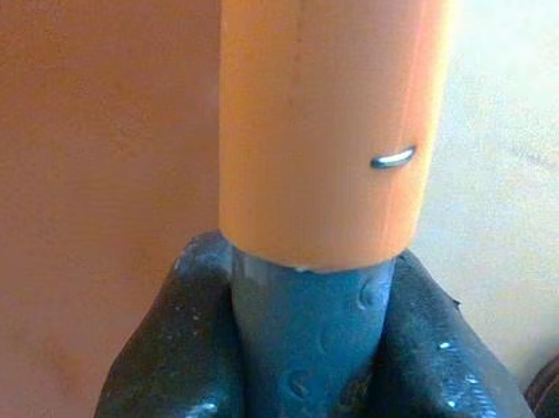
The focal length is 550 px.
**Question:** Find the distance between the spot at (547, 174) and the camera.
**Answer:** 67.7 cm.

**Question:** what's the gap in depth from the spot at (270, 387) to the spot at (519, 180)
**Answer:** 60.8 cm.

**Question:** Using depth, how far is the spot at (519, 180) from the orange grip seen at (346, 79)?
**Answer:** 68.0 cm.

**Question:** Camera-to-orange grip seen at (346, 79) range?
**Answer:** 5.9 cm.

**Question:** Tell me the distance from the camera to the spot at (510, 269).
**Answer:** 74.3 cm.

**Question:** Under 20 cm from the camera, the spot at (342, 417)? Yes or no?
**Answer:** Yes.

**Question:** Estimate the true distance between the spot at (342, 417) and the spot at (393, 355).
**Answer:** 1.3 cm.

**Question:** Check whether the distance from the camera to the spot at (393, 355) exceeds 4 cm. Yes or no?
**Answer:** Yes.

